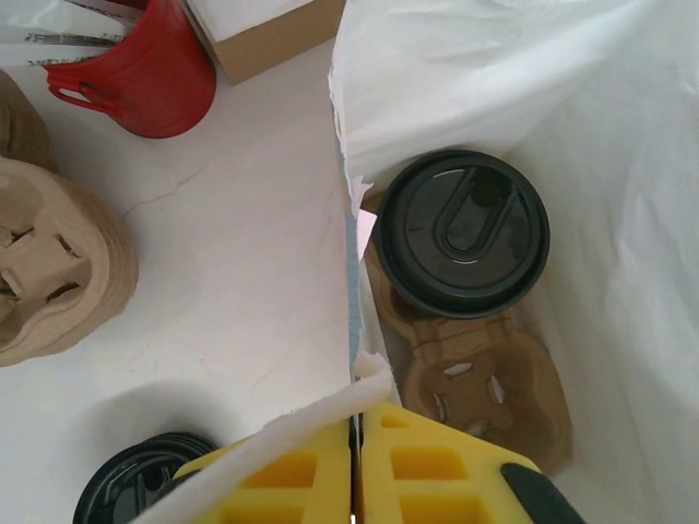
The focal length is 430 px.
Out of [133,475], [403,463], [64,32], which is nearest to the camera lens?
[403,463]

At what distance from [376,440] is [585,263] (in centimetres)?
19.0

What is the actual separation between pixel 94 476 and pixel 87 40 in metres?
0.253

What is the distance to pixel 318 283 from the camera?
1.091 feet

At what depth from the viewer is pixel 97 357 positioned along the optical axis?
1.061 ft

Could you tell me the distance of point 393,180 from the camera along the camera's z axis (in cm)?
21.7

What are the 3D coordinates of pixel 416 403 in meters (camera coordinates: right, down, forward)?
(0.043, 0.091, 0.276)

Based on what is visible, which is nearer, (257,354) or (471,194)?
(471,194)

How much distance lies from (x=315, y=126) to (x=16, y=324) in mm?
246

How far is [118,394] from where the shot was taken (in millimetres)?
321

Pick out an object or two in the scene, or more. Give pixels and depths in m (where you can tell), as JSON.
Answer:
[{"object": "takeout coffee", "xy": [464, 231], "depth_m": 0.215}, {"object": "white paper bag", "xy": [568, 98]}, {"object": "cardboard cup carrier", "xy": [481, 386], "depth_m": 0.286}]

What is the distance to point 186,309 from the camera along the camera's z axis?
32.8 cm

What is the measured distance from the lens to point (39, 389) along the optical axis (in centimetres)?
32.0

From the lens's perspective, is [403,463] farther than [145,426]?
No

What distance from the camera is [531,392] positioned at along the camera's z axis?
0.261 m

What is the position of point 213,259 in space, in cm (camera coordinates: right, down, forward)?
(-10.6, -0.2, 33.2)

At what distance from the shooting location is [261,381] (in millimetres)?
325

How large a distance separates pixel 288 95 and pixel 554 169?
0.706 feet
